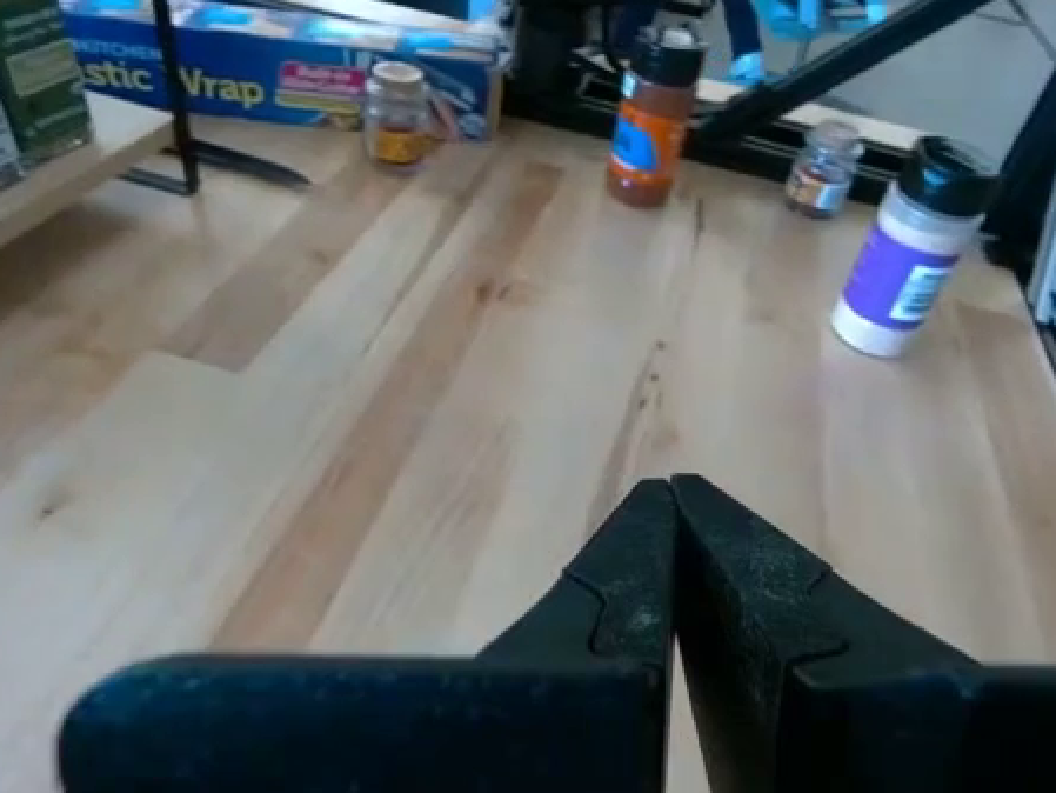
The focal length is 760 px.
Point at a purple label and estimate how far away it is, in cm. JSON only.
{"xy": [897, 278], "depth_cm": 39.7}
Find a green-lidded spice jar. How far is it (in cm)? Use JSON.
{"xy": [45, 100], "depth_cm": 34.5}
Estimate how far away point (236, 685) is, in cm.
3.5
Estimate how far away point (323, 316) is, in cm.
37.6
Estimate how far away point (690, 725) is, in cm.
25.4
